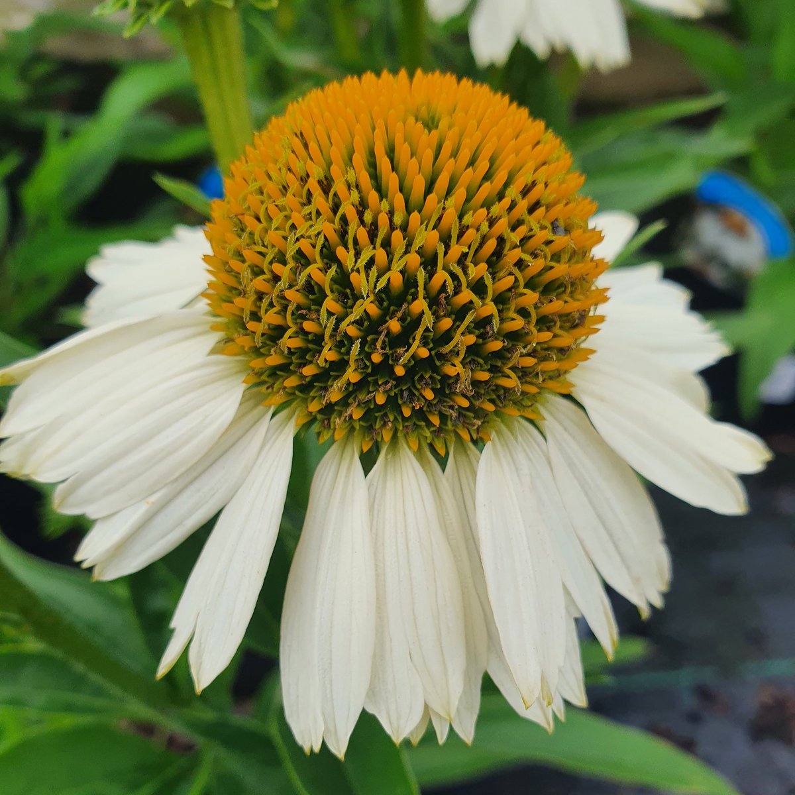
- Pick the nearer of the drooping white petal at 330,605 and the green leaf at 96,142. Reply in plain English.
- Of the drooping white petal at 330,605 and the green leaf at 96,142, the lower depth value goes to the drooping white petal.
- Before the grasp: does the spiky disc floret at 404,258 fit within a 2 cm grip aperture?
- No.
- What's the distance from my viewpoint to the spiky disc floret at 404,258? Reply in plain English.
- The distance between the lens and the spiky disc floret at 404,258 is 9.9 cm.
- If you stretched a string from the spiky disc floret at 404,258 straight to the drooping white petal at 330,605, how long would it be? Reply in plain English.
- Going straight from the spiky disc floret at 404,258 to the drooping white petal at 330,605 covers 3.3 cm.
